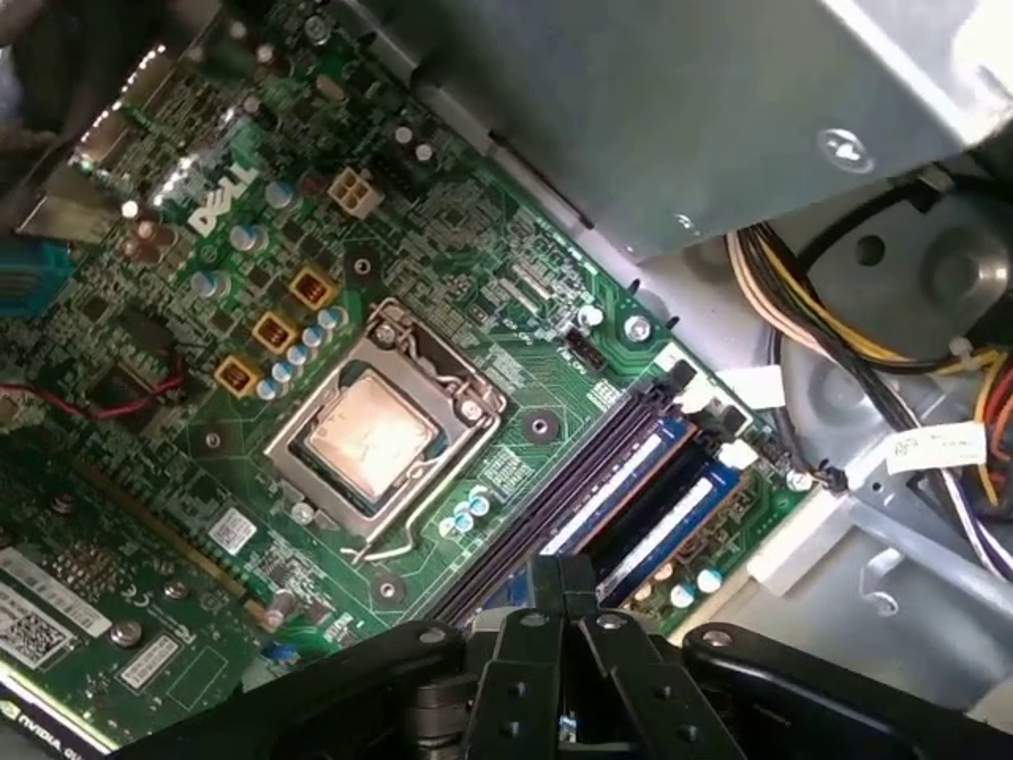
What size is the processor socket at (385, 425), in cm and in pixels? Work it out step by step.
Physical size ≈ 6.7 cm
Opposite edges: (315, 502), (455, 349)
Size in the image = sqrt((455 - 315)^2 + (502 - 349)^2) = 207 px
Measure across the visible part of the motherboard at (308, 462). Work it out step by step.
Physical size ≈ 17.6 cm
Opposite edges: (77, 721), (537, 208)
Size in the image = sqrt((537 - 77)^2 + (721 - 208)^2) = 689 px
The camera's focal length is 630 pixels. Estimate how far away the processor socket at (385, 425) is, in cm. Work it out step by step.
Depth = focal length * physical size / size in the image = 630 * 6.7 / 207 = 20.4 cm
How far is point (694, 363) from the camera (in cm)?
20.0
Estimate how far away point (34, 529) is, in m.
0.166
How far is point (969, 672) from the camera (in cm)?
22.9
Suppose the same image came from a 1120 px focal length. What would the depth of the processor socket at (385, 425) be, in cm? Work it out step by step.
Depth = focal length * physical size / size in the image = 1120 * 6.7 / 207 = 36.3 cm
